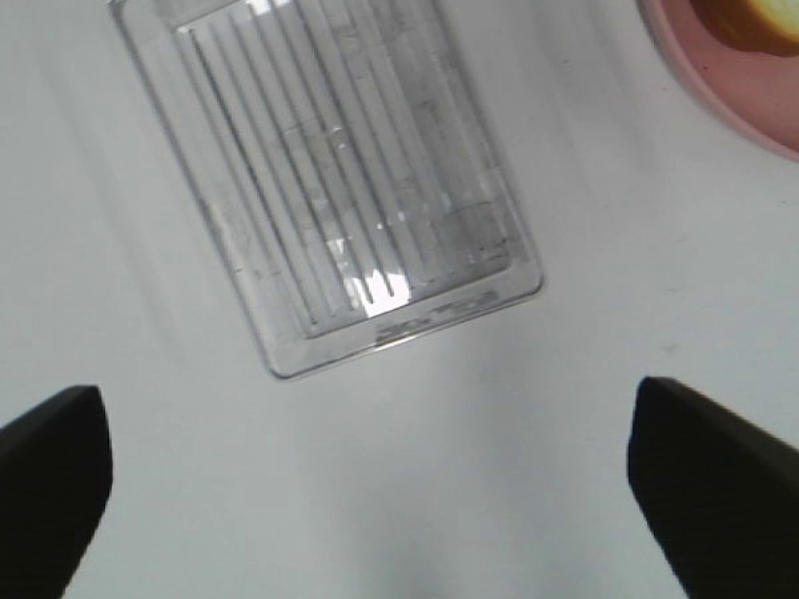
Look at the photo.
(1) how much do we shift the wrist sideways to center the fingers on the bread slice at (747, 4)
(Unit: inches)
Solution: right 6.2 inches
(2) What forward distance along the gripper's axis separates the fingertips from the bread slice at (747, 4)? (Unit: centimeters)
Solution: around 18.6 centimeters
